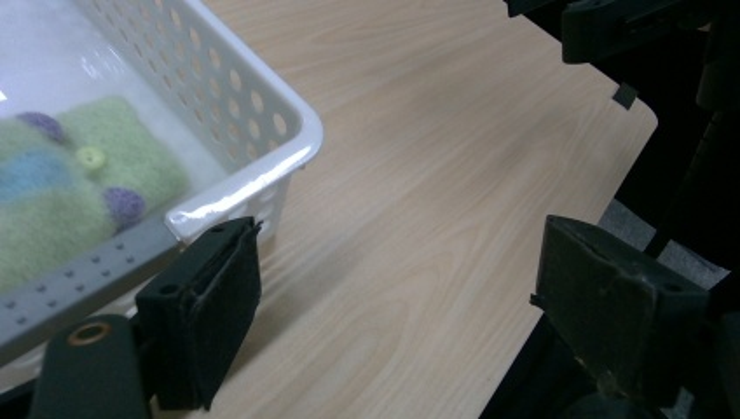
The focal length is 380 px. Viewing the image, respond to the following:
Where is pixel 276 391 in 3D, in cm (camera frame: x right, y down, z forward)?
(-4.0, 7.8, 16.3)

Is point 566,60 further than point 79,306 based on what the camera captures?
Yes

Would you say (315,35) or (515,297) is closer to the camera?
(515,297)

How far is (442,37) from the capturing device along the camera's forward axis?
0.364 metres

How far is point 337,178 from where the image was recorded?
0.236 m

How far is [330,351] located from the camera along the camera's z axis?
17.8 centimetres

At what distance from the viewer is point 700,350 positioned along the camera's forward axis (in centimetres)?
5.6

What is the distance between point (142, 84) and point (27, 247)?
0.460 feet

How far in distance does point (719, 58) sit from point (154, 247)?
244 millimetres

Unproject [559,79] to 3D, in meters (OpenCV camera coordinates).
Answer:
(0.191, -0.132, 0.380)

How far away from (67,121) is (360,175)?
0.489 ft

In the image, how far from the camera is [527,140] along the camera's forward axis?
0.311 metres

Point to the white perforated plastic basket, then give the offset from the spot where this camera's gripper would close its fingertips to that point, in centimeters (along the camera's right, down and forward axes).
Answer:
(264, 114), offset (-5.3, -4.7, 4.4)

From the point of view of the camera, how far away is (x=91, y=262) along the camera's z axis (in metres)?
0.093

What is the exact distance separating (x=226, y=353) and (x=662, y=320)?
73 mm

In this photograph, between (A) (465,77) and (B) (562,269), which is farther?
(A) (465,77)

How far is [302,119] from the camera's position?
0.455ft

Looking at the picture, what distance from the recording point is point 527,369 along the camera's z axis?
1.009ft
